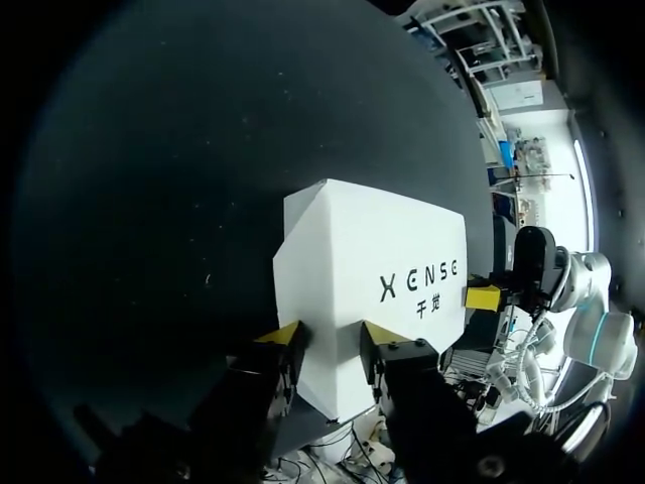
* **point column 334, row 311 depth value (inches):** 4
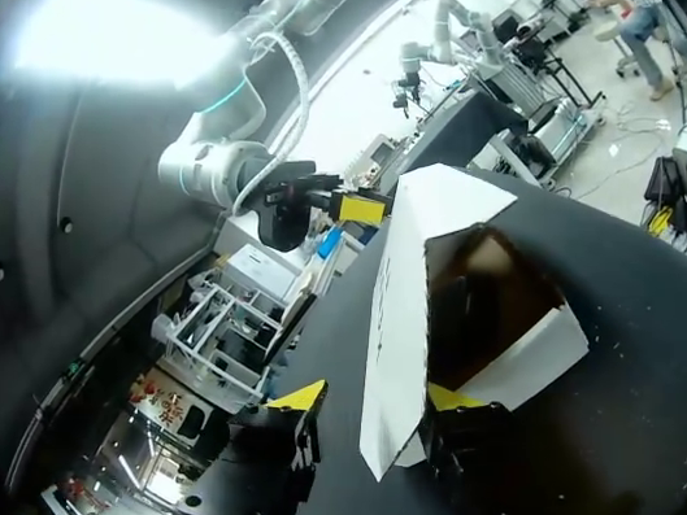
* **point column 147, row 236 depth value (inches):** 120
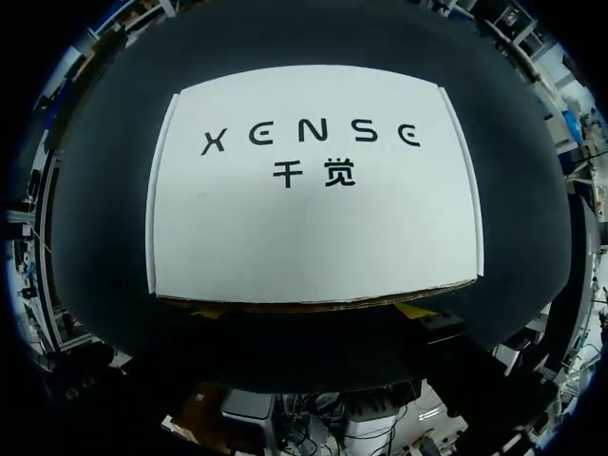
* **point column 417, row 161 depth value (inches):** 4
